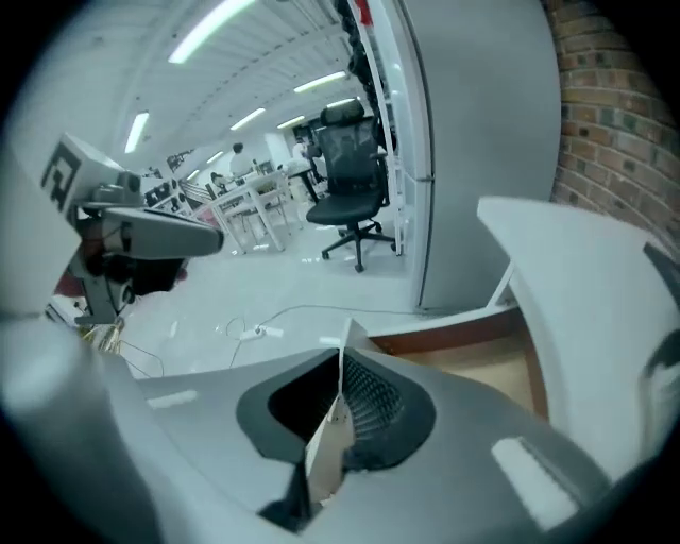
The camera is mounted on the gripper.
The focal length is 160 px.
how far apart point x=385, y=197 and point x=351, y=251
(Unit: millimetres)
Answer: Somewhere around 555mm.
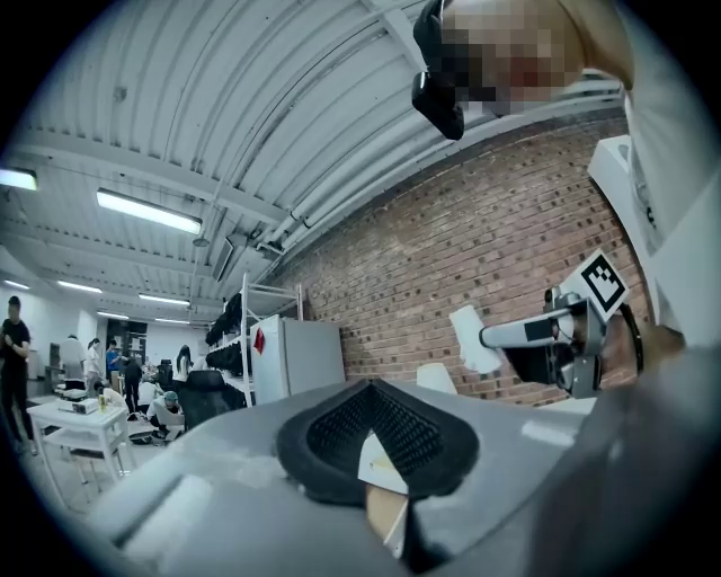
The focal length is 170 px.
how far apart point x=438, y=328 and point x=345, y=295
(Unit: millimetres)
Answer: Somewhere around 805mm.
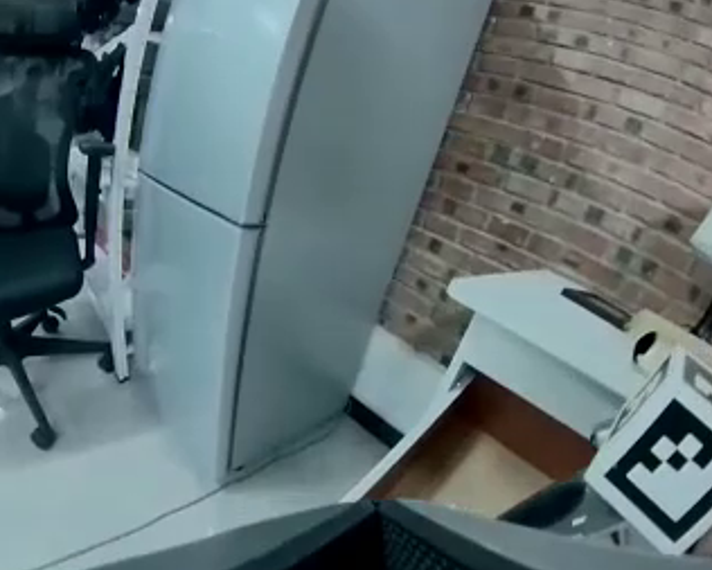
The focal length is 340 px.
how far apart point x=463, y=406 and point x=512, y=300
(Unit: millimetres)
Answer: Somewhere around 204mm.
